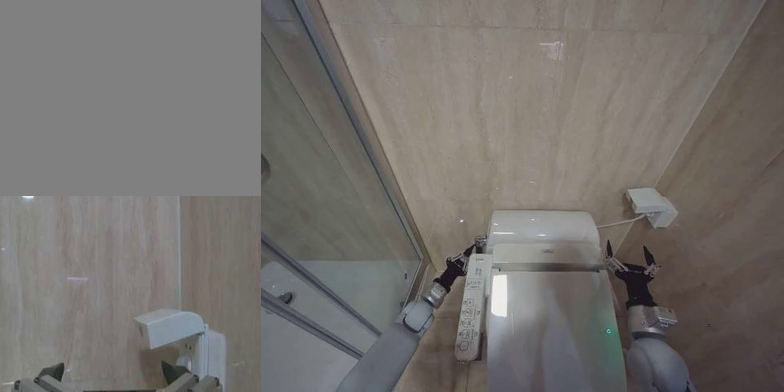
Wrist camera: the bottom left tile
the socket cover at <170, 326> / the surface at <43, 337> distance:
243 mm
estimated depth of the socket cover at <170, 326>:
369 mm
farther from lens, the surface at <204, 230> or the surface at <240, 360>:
the surface at <204, 230>
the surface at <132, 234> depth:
458 mm
